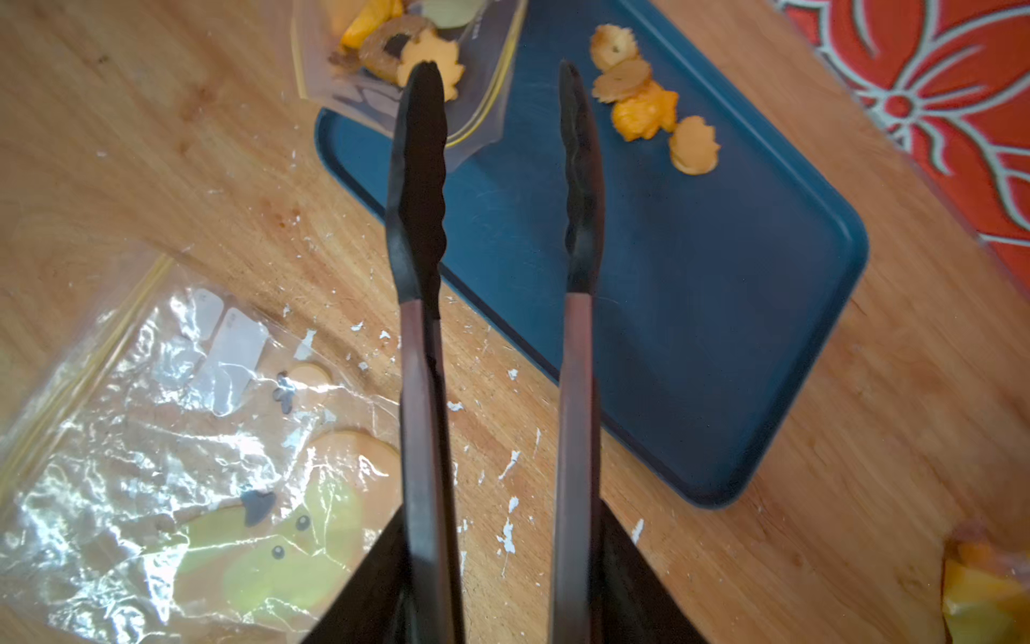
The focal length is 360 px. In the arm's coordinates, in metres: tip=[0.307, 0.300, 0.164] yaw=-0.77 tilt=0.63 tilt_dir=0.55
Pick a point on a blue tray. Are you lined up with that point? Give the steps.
Blue tray: pixel (738, 249)
Spot straight below the gripper: (465, 429)
Error right in the image ≈ 0.218 m
Error up in the image ≈ 0.129 m
Image right, in the arm's axes = (cos(yaw), sin(yaw)) = (cos(-0.77), sin(-0.77)) = (0.718, -0.696)
Image up, in the arm's axes = (-sin(yaw), cos(yaw)) = (0.696, 0.718)
Move = error right · image right + error up · image up = 0.218 · (0.718, -0.696) + 0.129 · (0.696, 0.718) = (0.246, -0.059) m
Target = tip + move = (0.307, 0.300) + (0.246, -0.059) = (0.553, 0.241) m
Length of the move = √(0.246² + (-0.059)²) = 0.253 m
Lined up (within 0.02 m)? 0.253 ≥ 0.02, so no
